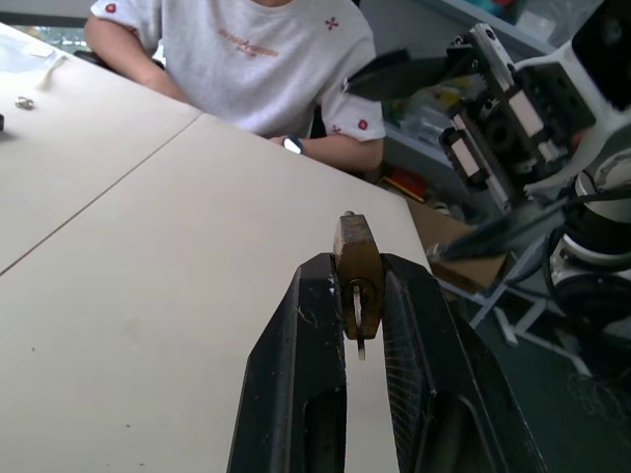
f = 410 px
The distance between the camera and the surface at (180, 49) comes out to 81.7 centimeters.
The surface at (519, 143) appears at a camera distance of 18.3 centimeters.
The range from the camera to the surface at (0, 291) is 25.4 centimeters.
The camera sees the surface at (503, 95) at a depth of 17.8 centimeters.
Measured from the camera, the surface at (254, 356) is 6.8 centimeters away.
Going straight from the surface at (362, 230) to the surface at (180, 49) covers 85.7 centimeters.
